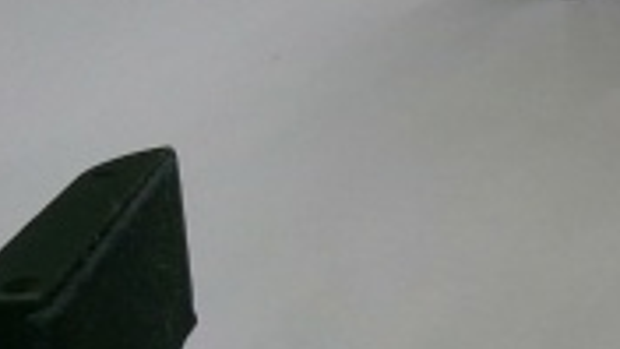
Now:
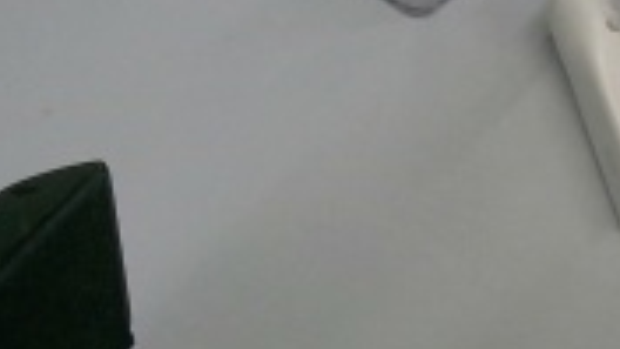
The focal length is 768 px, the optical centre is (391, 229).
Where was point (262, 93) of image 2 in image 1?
[447, 45]
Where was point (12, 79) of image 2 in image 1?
[243, 40]
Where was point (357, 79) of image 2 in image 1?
[525, 36]
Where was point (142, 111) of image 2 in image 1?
[351, 57]
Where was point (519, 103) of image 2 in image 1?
out of view
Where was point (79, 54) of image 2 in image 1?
[294, 25]
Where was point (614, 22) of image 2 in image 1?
out of view
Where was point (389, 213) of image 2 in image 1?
[568, 117]
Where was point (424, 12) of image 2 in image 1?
out of view
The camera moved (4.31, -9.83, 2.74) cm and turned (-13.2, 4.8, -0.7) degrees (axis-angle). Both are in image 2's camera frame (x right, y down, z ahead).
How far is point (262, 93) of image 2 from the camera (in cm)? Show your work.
In image 1: (447, 45)
Lens distortion: small
Without the rotation = (447, 45) rotated by (13.2, -4.8, 0.7) degrees = (388, -156)
Shift in y = -156 − 93 = -249 px
Pixels from centre = -156 − 229 = -385 px
Depth = (focal length × move down − pixels from centre × move ahead) ÷ shift = (768 × (-9.83) − (-385) × 2.74) ÷ (-249) = (-7549.44 − (-1054.9)) ÷ (-249) = -6494.54 ÷ (-249) = 26.1 cm
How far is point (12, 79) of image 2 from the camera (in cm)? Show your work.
In image 1: (243, 40)
Lens distortion: small
Without the rotation = (243, 40) rotated by (13.2, -4.8, 0.7) degrees = (162, -172)
Shift in y = -172 − 79 = -251 px
Pixels from centre = -172 − 229 = -401 px
Depth = (focal length × move down − pixels from centre × move ahead) ÷ shift = (768 × (-9.83) − (-401) × 2.74) ÷ (-251) = (-7549.44 − (-1098.74)) ÷ (-251) = -6450.7 ÷ (-251) = 25.7 cm
